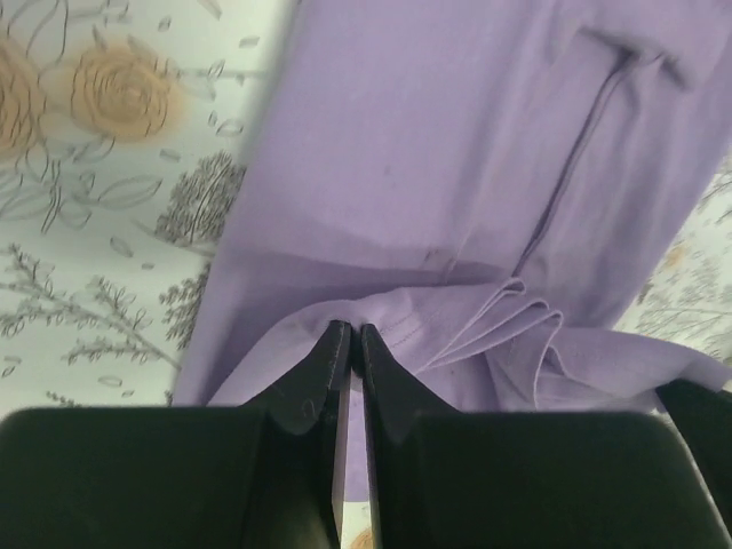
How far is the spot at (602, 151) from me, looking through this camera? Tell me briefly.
Estimated at 21.5 cm.
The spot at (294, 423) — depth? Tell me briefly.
It's about 6.8 cm away.
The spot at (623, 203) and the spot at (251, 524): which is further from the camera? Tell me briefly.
the spot at (623, 203)
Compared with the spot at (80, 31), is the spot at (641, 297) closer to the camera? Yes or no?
no
